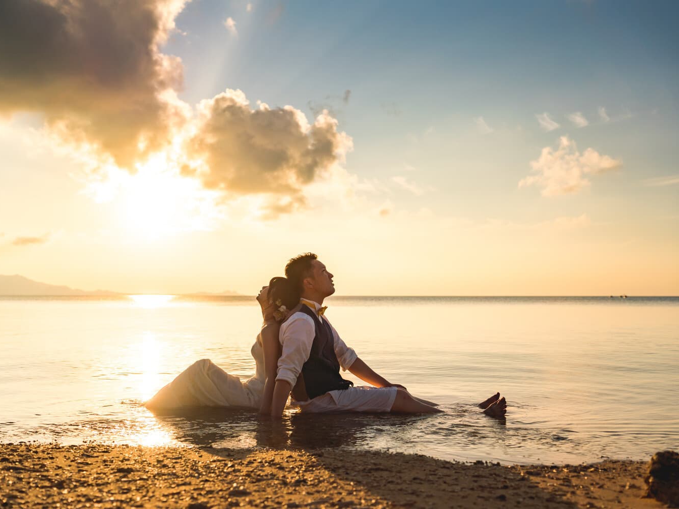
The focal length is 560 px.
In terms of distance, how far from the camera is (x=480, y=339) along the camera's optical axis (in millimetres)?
25249

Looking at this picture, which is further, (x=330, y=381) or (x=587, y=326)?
(x=587, y=326)

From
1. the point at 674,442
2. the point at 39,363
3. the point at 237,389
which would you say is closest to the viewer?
the point at 674,442

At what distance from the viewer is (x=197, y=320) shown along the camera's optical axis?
45408mm

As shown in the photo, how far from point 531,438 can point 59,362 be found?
14063 mm

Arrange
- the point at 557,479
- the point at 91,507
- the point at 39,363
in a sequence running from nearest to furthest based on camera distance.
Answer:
the point at 91,507 < the point at 557,479 < the point at 39,363

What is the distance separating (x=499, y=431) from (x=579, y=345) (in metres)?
16.1

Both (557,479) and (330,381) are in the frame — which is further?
(330,381)

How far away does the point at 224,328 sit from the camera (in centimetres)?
3393

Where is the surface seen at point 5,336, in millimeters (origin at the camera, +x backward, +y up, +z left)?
(-26000, -3885, 15785)

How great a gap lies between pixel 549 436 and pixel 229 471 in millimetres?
4574

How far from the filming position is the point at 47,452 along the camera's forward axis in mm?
6485

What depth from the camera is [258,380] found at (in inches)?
379

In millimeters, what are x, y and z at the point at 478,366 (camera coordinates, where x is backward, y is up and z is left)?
(-15826, -3192, -3943)

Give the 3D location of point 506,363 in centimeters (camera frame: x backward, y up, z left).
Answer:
(-1649, -323, -493)

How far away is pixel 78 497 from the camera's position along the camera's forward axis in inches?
188

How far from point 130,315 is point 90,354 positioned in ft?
133

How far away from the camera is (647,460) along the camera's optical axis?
6.55 meters

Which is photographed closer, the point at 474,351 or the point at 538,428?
the point at 538,428

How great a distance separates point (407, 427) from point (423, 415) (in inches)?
38.1

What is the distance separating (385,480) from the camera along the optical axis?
5227mm

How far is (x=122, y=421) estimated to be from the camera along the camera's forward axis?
8.63 meters

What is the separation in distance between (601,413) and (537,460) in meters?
3.72
